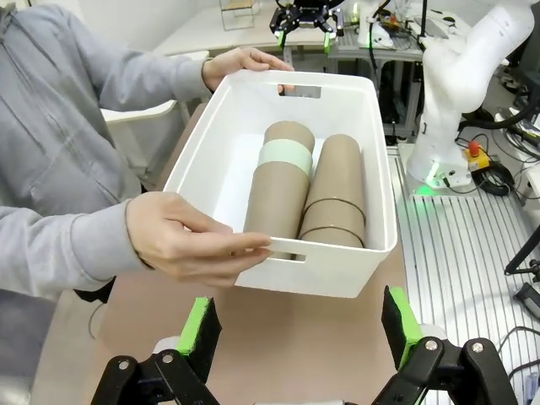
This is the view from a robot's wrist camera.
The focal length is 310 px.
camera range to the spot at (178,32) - 83.1 inches.
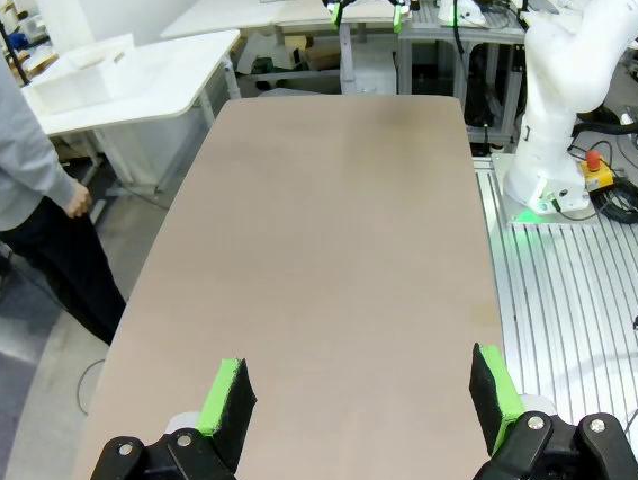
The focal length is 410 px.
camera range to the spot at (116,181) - 93.0 inches.
